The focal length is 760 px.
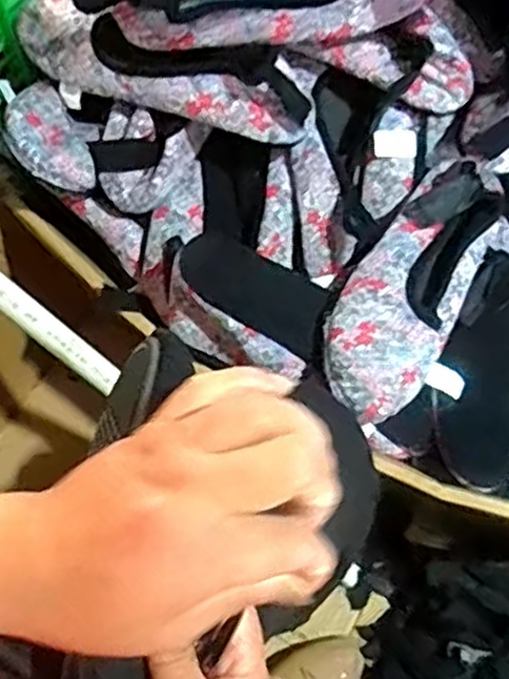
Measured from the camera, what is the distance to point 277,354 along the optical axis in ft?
1.934

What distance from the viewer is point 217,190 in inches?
26.57

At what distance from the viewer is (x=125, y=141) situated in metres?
0.625

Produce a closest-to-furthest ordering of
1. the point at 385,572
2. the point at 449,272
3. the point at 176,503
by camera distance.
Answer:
the point at 176,503, the point at 449,272, the point at 385,572

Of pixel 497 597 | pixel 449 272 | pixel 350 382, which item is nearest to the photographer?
pixel 350 382

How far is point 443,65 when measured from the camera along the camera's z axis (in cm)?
63.5

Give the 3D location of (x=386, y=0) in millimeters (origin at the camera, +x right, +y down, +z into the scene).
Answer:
(101, -260, 607)

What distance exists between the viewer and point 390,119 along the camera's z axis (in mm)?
655

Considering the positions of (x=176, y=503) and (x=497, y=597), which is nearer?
(x=176, y=503)

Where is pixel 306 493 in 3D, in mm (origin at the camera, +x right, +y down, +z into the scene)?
(20, 59, 284)

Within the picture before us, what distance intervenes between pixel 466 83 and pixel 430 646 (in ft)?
1.699

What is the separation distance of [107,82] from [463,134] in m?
0.321

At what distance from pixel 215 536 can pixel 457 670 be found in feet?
1.781

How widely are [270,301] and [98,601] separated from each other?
0.363 metres

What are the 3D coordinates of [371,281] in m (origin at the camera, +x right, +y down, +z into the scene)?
(0.091, -0.045, 0.596)

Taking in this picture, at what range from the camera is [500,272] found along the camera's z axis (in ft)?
2.166

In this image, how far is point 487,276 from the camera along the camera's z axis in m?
0.656

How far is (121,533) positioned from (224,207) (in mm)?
447

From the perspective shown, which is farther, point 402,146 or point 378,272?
point 402,146

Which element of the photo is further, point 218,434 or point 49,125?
point 49,125

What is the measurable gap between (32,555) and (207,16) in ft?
1.460

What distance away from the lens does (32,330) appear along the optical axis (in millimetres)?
601

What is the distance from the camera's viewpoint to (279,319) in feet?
1.951
